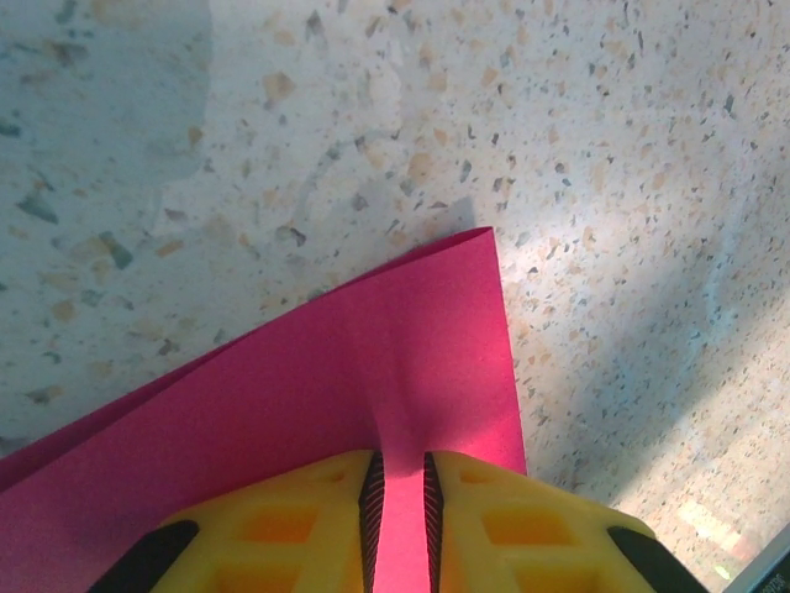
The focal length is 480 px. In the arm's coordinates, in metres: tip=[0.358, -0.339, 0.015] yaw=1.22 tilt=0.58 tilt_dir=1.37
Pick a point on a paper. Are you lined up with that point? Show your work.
Paper: at (393, 365)
Going straight down, the gripper lands at: (399, 470)
Gap right in the image ≈ -0.001 m
Gap up in the image ≈ 0.024 m
Image right, in the arm's axes = (cos(yaw), sin(yaw)) = (cos(1.22), sin(1.22)) = (0.344, 0.939)
Image up, in the arm's axes = (-sin(yaw), cos(yaw)) = (-0.939, 0.344)
Move = gap right × image right + gap up × image up = -0.001 × (0.344, 0.939) + 0.024 × (-0.939, 0.344) = (-0.023, 0.007) m
Goal = tip + move = (0.358, -0.339) + (-0.023, 0.007) = (0.335, -0.332) m
Distance to move = √((-0.023)² + 0.007²) = 0.024 m
Lined up (within 0.02 m)? 0.024 ≥ 0.02, so no
